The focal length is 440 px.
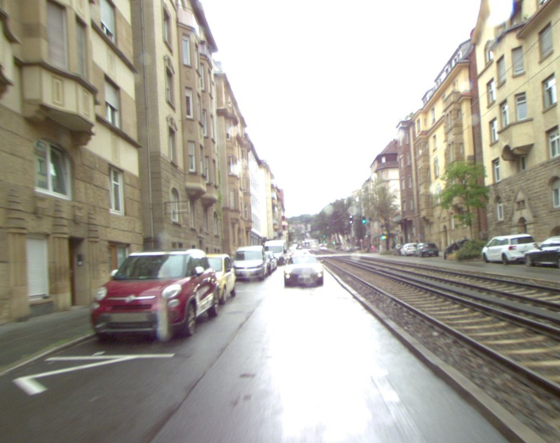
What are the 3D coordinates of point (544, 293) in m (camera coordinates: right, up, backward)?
(7.69, -2.11, -12.11)

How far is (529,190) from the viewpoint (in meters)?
30.6

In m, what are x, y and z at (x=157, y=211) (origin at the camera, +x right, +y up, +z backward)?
(-5.88, 0.42, -22.02)

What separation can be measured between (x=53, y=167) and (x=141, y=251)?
551 centimetres

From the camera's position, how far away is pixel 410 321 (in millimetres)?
9247

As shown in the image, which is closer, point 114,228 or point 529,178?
point 114,228

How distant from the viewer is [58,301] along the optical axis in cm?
1230

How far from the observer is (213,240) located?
33001 millimetres

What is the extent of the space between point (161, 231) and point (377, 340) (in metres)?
16.3

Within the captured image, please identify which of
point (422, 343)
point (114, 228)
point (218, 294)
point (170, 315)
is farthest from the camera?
point (114, 228)

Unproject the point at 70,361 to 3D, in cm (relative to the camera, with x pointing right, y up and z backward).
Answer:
(-331, -225, -707)

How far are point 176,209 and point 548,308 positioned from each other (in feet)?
63.8

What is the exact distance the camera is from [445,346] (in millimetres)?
6929

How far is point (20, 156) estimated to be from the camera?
11.2 metres

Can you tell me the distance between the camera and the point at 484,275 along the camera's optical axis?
59.3 feet

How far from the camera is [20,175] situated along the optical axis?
1124cm

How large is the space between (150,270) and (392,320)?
520 centimetres

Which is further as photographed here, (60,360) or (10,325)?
(10,325)

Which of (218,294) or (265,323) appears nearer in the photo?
(265,323)

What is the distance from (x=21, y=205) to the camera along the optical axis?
11.1 metres

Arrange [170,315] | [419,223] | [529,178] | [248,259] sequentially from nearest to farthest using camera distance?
[170,315] → [248,259] → [529,178] → [419,223]

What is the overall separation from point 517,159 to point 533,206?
4.33 meters

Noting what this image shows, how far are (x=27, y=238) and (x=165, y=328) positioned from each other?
19.7ft
